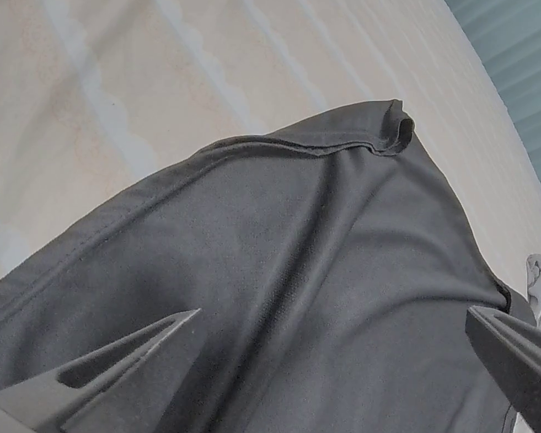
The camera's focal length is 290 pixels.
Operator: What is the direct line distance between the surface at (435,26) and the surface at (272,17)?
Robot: 61.2 centimeters
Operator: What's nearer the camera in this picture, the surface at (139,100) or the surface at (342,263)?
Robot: the surface at (139,100)
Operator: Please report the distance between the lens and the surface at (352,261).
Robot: 20.1 centimeters
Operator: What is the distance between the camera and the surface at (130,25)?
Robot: 15.4 centimeters
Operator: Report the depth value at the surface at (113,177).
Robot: 13.9 centimeters
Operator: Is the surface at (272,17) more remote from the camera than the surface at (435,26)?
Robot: no
